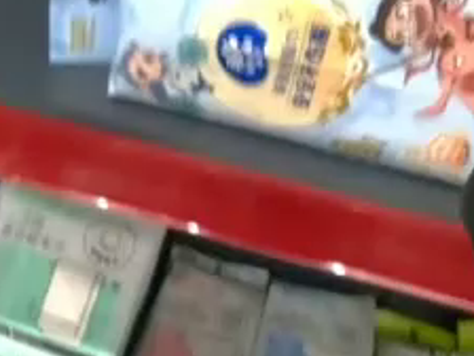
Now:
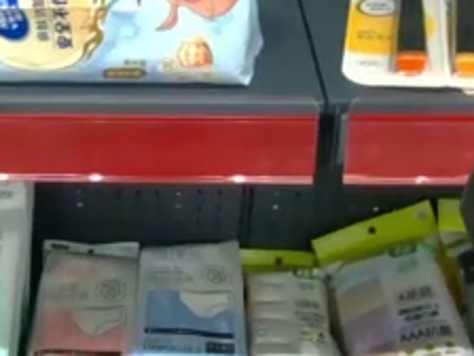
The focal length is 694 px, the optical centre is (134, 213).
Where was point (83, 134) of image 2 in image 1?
[291, 207]
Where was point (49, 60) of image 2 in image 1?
[276, 115]
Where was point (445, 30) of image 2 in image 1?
out of view
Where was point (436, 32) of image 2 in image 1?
out of view
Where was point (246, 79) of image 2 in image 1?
out of view
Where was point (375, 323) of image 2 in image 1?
out of view
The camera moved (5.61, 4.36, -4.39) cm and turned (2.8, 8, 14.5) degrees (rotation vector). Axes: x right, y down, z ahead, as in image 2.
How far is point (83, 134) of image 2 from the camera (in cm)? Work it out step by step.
In image 1: (291, 207)
Lens distortion: small
Without the rotation = (291, 207) rotated by (-2.8, -8, -14.5) degrees = (190, 214)
Parallax in x = 190 - 83 = 107 px
Pixels from centre = 190 - 134 = 56 px
Depth = (focal length * move right - pixels from centre * move ahead) / parallax = (694 * 5.61 - 56 * (-4.39)) / 107 = (3893.34 - (-245.84)) / 107 = 4139.18 / 107 = 38.7 cm
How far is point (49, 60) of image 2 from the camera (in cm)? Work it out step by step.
In image 1: (276, 115)
Lens distortion: small
Without the rotation = (276, 115) rotated by (-2.8, -8, -14.5) degrees = (154, 131)
Parallax in x = 154 - 49 = 105 px
Pixels from centre = 154 - 134 = 20 px
Depth = (focal length * move right - pixels from centre * move ahead) / parallax = (694 * 5.61 - 20 * (-4.39)) / 105 = (3893.34 - (-87.8)) / 105 = 3981.14 / 105 = 37.9 cm
